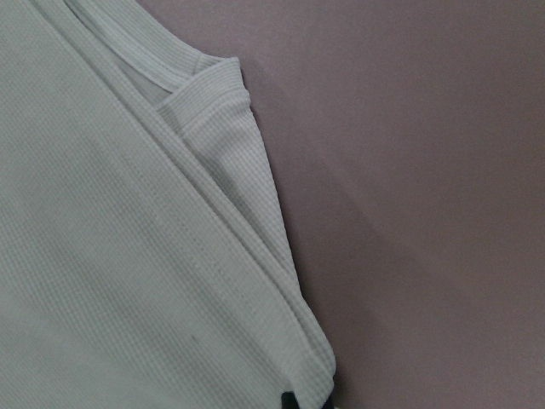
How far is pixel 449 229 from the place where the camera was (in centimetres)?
18.1

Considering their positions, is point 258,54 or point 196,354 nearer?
point 196,354

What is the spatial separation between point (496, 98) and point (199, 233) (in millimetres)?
150

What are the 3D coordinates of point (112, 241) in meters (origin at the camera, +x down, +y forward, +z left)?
(0.018, 0.185, 0.075)

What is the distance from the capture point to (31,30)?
0.202 meters

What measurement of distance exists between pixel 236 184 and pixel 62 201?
0.282 feet

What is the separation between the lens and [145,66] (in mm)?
196

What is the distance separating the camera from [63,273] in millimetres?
188

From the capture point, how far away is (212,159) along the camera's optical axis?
0.190m

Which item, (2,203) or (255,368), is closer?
(255,368)

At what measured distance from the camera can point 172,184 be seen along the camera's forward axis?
179mm

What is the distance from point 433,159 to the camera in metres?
0.183

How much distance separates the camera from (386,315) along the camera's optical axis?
7.12 inches

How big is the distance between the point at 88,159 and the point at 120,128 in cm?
2.3

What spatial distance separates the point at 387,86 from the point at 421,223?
0.066 meters

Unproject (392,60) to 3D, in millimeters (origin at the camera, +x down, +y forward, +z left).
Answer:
(-68, 187, -57)

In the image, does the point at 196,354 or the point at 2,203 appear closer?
the point at 196,354

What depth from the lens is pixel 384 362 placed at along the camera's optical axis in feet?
0.590

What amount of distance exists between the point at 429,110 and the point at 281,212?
84 millimetres

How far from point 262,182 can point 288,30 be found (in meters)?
0.076

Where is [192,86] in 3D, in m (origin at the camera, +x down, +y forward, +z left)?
(-0.057, 0.193, 0.040)
